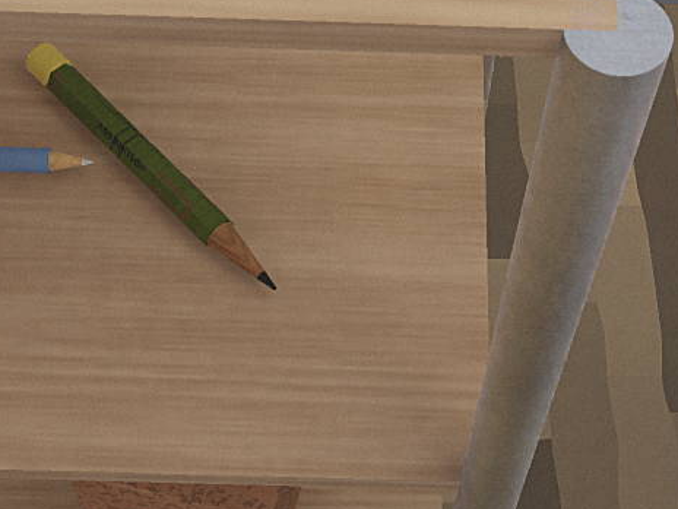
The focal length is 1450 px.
how far the spot at pixel (95,256) from the pencil @ (142,158)
(in cm) Tell me briefly. -> Close to 3.2 centimetres.
Does the pencil @ (142,158) lie beyond 30 centimetres of the camera? (Y/N) -> Y
distance from camera to the spot at pixel (95,256)? (in cm) Tell me briefly. -> 42.6 centimetres from the camera.
Depth order question: does the spot at pixel (515,65) come after the spot at pixel (48,283) going away from the camera? (Y/N) -> Y
camera to the spot at pixel (351,326) distance pls
(in cm) Tell me briefly. -> Approximately 41.5 centimetres.
What's the distance to the spot at pixel (73,366) from the camera position? (in cm) Tell me briefly. -> Roughly 40.9 centimetres.
What is the depth value of the spot at pixel (368,151)? (in cm) Tell me briefly. -> Around 44.4 centimetres.
What is the distance between the camera and the spot at pixel (212,63)? (in cm) Tell me briefly. -> It's 46.0 centimetres away.
